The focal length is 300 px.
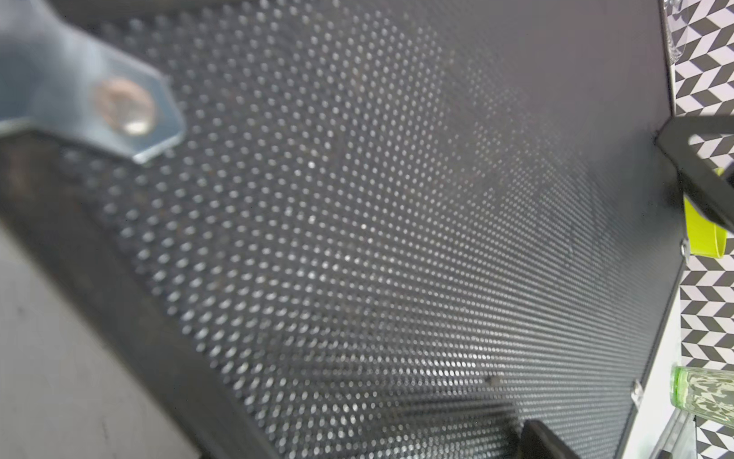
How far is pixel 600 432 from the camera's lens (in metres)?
0.137

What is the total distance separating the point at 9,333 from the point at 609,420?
0.219 metres

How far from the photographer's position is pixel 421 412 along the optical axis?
78mm

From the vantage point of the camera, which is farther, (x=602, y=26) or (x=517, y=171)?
(x=602, y=26)

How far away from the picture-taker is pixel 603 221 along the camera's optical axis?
0.136m

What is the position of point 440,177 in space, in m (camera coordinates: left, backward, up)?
(-0.018, -0.077, 0.012)

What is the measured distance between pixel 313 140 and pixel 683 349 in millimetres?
878

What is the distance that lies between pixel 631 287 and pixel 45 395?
229 millimetres

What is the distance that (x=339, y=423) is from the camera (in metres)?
0.064

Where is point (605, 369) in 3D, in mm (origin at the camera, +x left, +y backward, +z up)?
(-110, -141, -61)

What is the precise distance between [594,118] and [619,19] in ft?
0.165

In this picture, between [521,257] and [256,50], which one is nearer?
[256,50]

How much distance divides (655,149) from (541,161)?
0.438ft

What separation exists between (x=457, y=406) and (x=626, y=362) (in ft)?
0.426

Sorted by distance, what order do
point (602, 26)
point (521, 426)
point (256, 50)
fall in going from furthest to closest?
point (602, 26)
point (521, 426)
point (256, 50)

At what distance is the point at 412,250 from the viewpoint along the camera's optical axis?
0.243 ft

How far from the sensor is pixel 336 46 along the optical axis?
0.059 metres

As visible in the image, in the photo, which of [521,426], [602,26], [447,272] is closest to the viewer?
[447,272]

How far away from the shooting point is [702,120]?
168 mm

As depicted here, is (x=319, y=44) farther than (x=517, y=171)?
No

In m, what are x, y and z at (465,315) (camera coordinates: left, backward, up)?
(-0.028, -0.087, -0.024)

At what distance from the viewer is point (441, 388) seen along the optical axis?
0.082m

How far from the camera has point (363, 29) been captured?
2.45 inches
